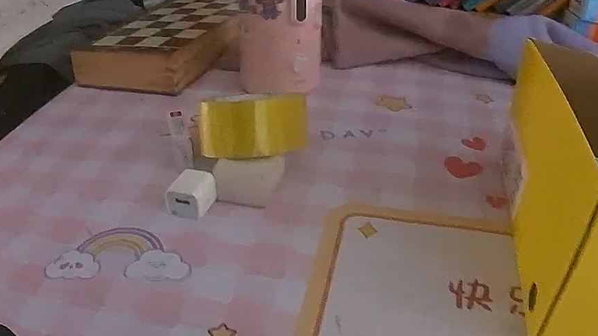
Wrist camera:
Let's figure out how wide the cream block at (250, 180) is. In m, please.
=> 0.047 metres
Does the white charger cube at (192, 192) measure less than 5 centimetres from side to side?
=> yes
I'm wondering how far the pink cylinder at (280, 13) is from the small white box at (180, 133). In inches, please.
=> 6.1 inches
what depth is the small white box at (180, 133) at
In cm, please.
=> 39.3 centimetres
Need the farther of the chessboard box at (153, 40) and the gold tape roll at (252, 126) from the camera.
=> the chessboard box
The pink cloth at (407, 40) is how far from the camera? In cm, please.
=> 57.5 centimetres
